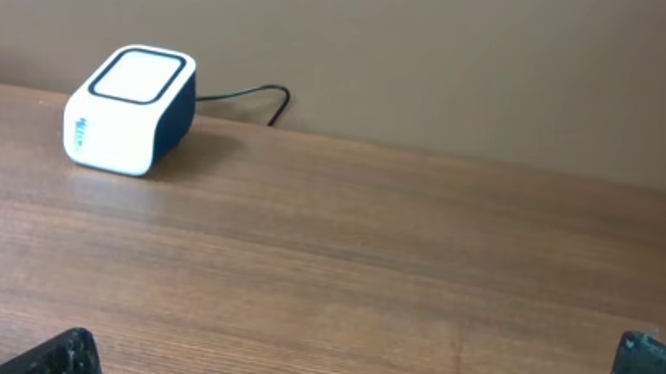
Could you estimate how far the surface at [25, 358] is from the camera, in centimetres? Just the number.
8.2
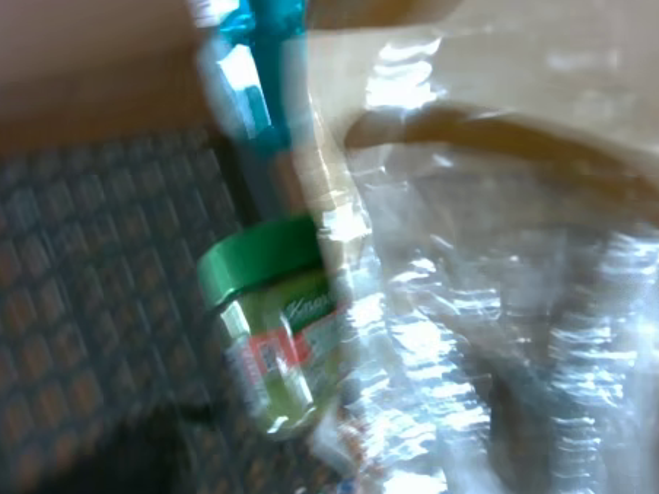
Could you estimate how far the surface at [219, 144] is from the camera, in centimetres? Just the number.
41.8
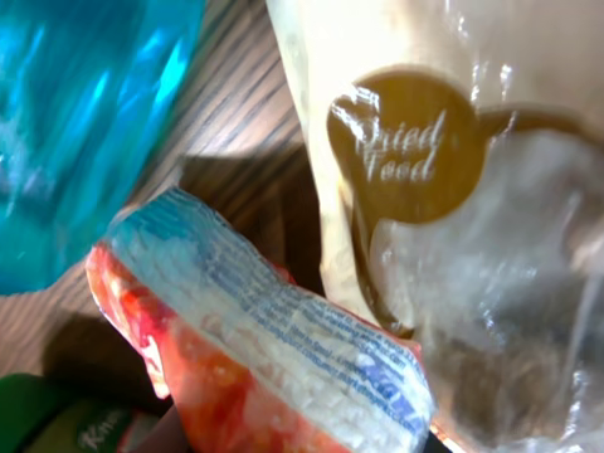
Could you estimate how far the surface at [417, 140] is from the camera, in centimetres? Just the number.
8.2
